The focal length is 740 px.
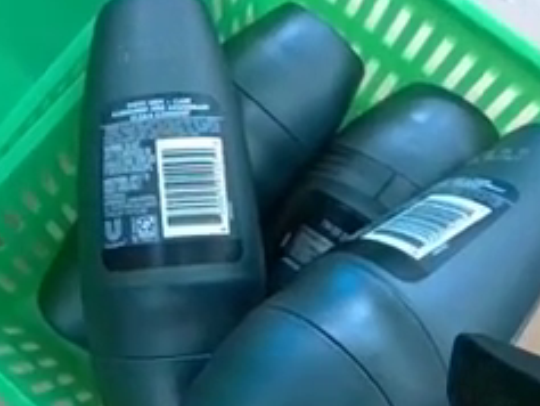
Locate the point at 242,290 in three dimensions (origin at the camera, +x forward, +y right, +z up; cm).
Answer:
(16.7, -0.7, -2.0)

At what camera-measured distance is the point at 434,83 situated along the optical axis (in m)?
0.221

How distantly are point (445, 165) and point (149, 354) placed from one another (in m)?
0.091

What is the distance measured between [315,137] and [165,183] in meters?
0.056

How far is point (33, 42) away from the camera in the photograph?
24.3 cm

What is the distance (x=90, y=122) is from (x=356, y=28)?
0.299 ft

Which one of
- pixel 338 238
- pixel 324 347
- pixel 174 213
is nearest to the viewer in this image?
pixel 324 347

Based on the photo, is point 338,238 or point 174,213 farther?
point 338,238

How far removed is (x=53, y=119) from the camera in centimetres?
17.9

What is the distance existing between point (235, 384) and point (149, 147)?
5.8 centimetres

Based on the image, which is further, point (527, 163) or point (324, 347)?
point (527, 163)

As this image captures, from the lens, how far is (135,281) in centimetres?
16.1

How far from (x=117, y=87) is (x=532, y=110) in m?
0.110

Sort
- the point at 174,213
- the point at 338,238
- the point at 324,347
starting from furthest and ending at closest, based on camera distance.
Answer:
1. the point at 338,238
2. the point at 174,213
3. the point at 324,347

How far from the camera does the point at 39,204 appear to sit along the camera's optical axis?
191 mm

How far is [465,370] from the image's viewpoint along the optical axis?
0.109m

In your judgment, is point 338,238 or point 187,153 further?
point 338,238

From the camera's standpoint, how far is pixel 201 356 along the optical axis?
0.526 feet

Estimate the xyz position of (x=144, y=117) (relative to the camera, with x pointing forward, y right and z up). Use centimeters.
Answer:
(16.7, -2.9, 1.9)

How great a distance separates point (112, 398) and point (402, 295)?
7.1cm

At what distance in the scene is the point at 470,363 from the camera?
0.352 ft

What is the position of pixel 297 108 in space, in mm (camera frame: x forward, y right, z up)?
(203, 6, 25)

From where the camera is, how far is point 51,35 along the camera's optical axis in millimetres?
245
